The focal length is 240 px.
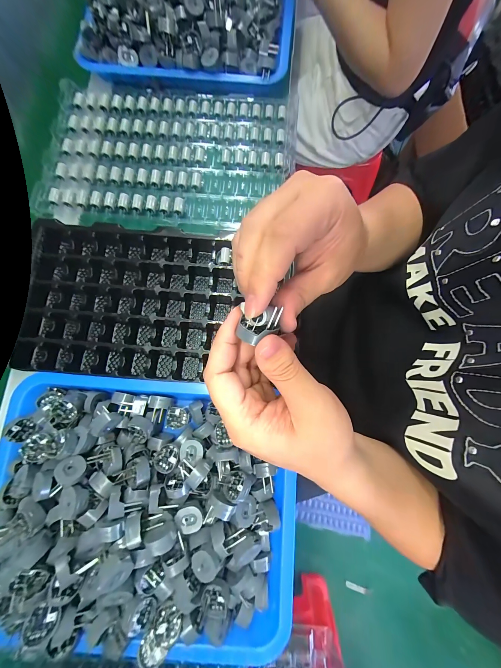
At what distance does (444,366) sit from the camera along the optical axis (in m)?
0.22

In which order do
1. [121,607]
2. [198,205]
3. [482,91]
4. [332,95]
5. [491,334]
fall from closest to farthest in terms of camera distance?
1. [491,334]
2. [121,607]
3. [198,205]
4. [332,95]
5. [482,91]

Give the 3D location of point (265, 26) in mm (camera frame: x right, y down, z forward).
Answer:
(23, -470, 364)

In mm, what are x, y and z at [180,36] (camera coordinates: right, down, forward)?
(-101, -430, 344)

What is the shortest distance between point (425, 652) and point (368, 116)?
180.5cm

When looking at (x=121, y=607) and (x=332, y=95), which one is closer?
(x=121, y=607)

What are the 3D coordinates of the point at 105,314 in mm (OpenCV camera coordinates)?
(-179, -24, 294)

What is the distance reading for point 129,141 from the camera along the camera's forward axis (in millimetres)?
363

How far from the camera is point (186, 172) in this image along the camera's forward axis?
1.139 ft

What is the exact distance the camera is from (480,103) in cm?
76.0

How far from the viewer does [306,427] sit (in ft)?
0.47

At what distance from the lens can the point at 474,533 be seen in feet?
0.63

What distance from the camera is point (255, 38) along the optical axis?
0.36 metres

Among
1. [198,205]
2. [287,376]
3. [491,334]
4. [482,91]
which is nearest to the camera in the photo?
[287,376]

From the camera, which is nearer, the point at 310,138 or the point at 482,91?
the point at 310,138

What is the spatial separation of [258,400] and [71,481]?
0.22 meters

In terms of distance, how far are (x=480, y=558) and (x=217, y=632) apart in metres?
0.25

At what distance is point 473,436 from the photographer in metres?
0.19

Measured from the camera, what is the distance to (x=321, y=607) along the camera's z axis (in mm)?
807

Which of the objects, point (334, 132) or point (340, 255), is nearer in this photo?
point (340, 255)

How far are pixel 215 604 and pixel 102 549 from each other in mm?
123

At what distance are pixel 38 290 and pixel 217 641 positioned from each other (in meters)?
0.44

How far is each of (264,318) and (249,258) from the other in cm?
3.7
